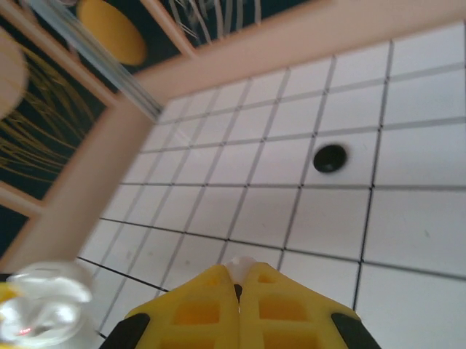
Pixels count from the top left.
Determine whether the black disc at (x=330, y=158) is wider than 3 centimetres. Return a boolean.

True

